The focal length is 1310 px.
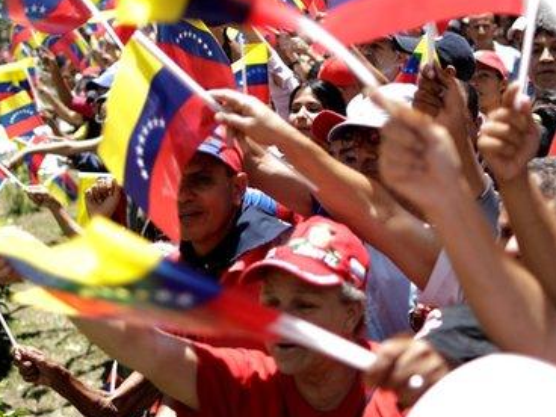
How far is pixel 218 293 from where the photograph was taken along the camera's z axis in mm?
1783

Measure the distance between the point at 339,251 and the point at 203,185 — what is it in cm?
110

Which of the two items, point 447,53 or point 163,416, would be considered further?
point 447,53

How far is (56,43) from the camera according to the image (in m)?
12.5

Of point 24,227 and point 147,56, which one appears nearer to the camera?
point 147,56

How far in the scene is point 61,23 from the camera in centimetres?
634

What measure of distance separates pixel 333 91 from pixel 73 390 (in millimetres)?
1845

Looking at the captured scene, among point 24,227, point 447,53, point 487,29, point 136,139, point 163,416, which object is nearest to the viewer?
point 136,139

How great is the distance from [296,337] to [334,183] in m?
1.32

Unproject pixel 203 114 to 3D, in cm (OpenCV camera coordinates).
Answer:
(-20, -25, 350)

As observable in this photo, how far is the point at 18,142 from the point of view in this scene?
9842 mm

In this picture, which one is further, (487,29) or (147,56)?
(487,29)

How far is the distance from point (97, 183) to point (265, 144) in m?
2.13

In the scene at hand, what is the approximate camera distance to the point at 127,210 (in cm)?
575

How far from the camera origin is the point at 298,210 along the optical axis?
3.96 m

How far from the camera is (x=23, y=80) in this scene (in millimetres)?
12599

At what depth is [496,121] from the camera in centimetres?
217

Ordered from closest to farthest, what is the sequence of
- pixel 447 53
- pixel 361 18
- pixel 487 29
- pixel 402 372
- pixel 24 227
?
pixel 402 372
pixel 361 18
pixel 447 53
pixel 487 29
pixel 24 227

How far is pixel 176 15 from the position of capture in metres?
2.06

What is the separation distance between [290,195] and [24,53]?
1281cm

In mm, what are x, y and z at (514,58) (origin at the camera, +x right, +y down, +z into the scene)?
(1210, -769, 6697)

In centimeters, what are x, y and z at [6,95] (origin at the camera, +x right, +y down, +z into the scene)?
(-263, -109, 1270)

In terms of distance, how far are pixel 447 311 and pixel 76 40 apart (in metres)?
10.0
